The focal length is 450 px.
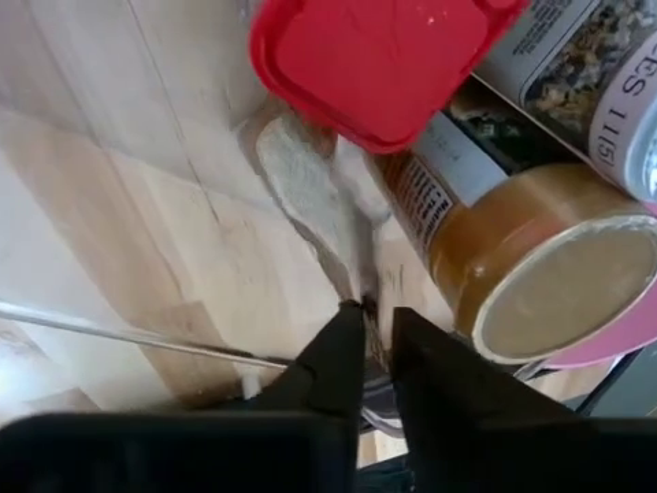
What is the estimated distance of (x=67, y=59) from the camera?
157 millimetres

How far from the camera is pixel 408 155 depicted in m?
0.15

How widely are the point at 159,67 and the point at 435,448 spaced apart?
0.520 ft

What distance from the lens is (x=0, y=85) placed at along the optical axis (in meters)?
0.16

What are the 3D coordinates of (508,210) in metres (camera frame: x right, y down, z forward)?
(0.047, -0.009, 0.115)

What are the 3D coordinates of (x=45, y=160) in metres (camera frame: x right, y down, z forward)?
(-0.111, -0.034, 0.177)

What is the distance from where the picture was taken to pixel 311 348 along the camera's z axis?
0.08 metres

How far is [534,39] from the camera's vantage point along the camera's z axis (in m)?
0.12

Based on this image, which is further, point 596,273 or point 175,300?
point 175,300

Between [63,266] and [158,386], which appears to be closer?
[63,266]

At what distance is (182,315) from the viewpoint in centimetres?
24.8

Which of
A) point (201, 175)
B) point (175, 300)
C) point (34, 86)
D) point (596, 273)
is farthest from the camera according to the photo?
point (175, 300)

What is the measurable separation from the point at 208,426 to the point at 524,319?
0.373 feet

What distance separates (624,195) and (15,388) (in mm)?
303

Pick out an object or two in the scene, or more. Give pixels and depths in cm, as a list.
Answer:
- red lid [372, 62]: 9.4 cm

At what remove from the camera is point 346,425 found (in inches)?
2.33

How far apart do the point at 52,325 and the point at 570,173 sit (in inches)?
9.54

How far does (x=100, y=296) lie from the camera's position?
8.90 inches
